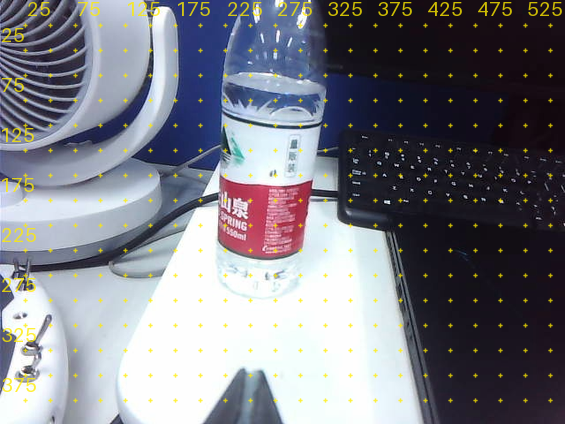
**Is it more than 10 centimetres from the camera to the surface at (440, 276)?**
Yes

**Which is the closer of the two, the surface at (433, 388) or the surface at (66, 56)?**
Should be the surface at (433, 388).

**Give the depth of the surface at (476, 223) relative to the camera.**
39.3 centimetres from the camera.

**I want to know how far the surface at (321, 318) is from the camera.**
It's 27.5 centimetres away.

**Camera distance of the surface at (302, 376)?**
22.9 centimetres, roughly.

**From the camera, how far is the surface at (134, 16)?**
About 33.6 centimetres.

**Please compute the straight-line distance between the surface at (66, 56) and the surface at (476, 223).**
That's roughly 38.5 centimetres.

